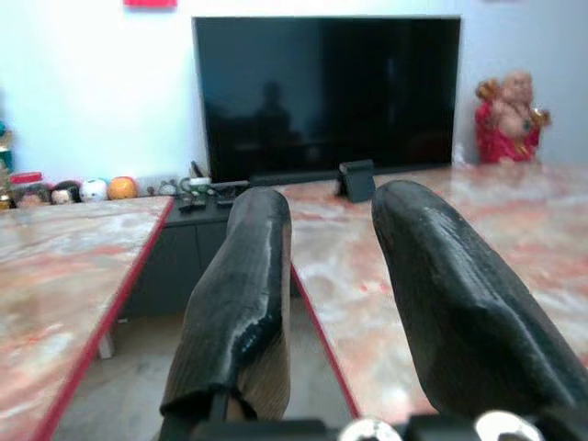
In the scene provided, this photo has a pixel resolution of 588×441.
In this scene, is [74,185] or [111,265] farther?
[74,185]

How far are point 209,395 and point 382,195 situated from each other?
2.42 inches

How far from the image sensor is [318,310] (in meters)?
0.375

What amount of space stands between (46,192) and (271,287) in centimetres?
167.0

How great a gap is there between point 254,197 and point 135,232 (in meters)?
0.630

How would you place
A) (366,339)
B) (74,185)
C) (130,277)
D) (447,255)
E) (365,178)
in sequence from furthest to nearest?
(74,185) > (365,178) > (130,277) > (366,339) > (447,255)

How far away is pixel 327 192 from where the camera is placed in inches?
33.96

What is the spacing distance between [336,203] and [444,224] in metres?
0.698

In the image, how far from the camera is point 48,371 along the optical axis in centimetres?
30.5

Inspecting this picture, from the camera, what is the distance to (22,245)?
621mm

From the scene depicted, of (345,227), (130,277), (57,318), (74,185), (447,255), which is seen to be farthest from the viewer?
(74,185)

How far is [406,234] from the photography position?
0.253 feet

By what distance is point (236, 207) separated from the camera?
0.093 meters

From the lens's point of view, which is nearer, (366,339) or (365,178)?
(366,339)

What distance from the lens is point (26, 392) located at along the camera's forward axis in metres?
0.284

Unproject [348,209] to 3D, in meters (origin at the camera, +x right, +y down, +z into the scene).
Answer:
(0.109, -0.009, 0.717)

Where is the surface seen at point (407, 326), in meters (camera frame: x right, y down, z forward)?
(0.027, 0.026, 0.085)

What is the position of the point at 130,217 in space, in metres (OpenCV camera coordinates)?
(-0.340, 0.006, 0.764)

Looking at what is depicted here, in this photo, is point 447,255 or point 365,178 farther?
point 365,178

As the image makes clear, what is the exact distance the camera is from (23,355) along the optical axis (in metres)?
0.329

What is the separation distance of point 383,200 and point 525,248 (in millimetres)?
487

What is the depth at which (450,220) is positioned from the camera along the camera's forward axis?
2.82 inches

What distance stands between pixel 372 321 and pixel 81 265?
0.419 meters
